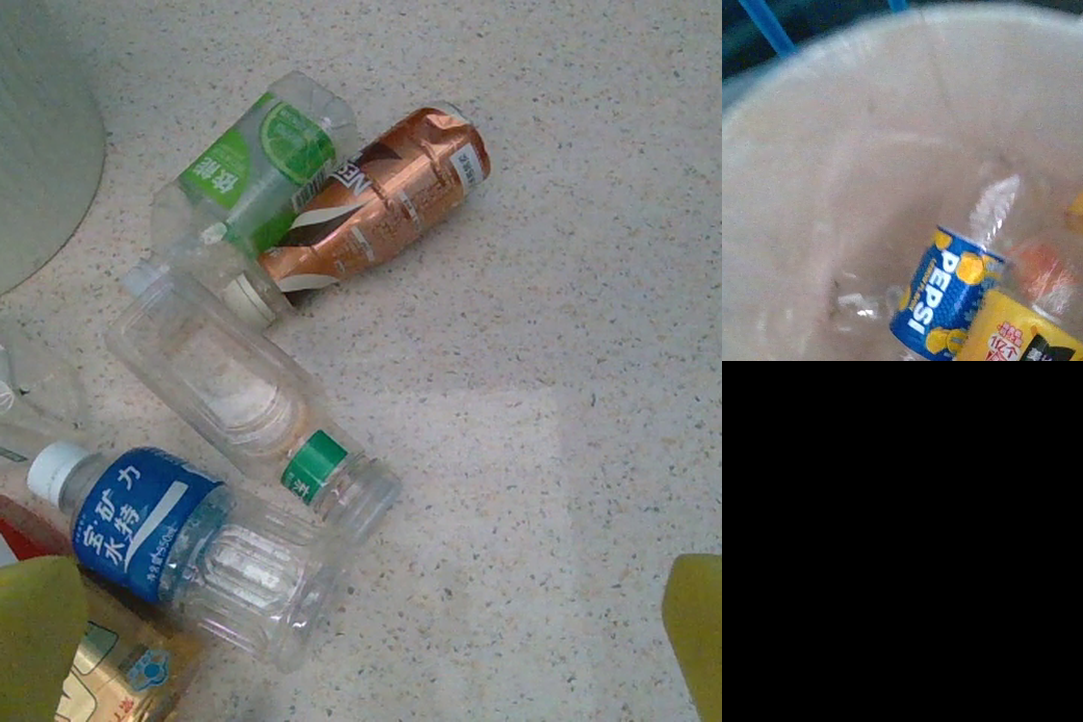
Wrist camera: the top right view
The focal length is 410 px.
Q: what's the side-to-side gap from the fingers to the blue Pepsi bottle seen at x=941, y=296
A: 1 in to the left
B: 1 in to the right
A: B
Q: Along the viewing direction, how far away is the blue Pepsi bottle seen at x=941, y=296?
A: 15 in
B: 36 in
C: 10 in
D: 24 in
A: C
